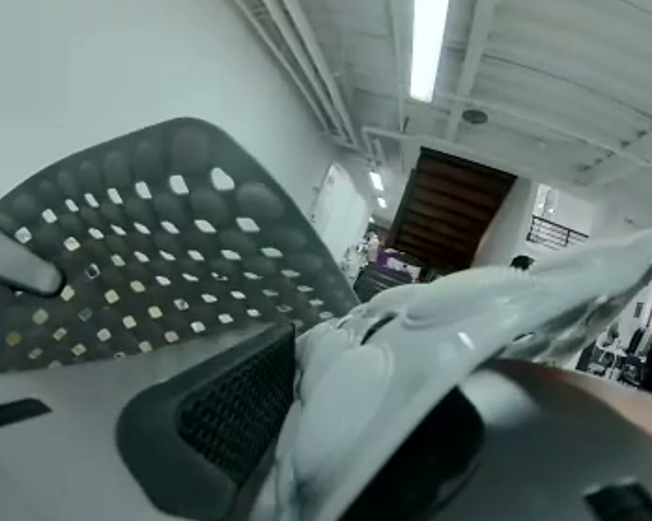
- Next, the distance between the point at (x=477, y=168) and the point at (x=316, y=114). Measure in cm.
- 217.0 centimetres
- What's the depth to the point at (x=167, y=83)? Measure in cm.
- 132.9 centimetres
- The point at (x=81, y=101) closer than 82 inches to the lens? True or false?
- true
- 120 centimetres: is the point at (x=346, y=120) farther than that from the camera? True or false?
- true
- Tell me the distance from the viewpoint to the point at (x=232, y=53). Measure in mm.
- 1624 millimetres
